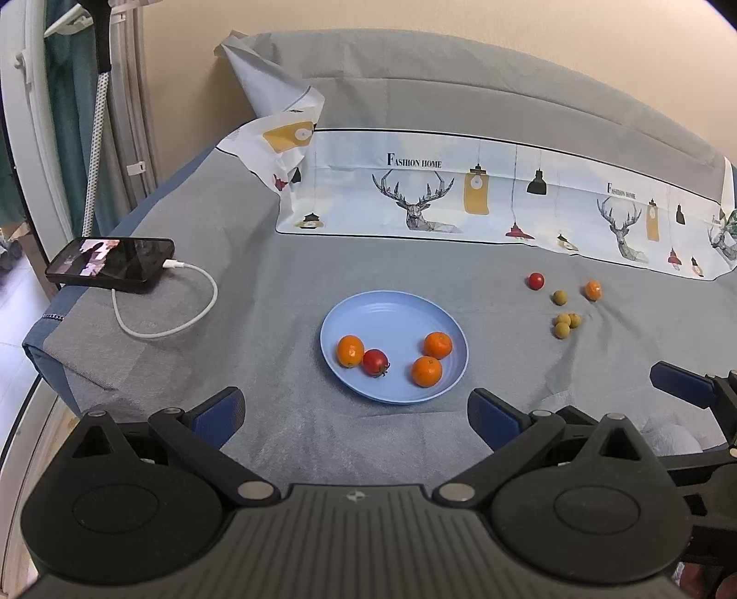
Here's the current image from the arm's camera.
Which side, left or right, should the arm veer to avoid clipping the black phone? Right
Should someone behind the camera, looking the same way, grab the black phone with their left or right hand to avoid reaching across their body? Left
